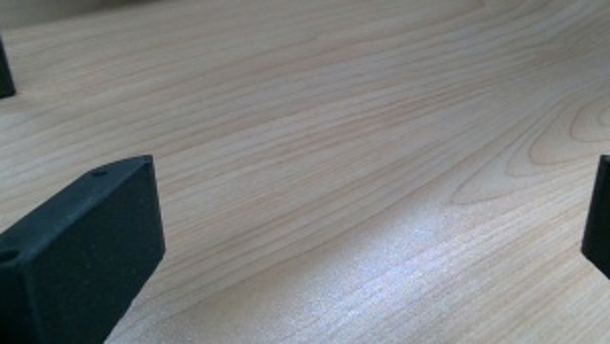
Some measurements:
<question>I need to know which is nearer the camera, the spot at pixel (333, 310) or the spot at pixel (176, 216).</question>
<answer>The spot at pixel (333, 310).</answer>
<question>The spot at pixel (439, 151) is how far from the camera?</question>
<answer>It's roughly 9.0 inches from the lens.</answer>
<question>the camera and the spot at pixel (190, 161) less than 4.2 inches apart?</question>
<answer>No.</answer>
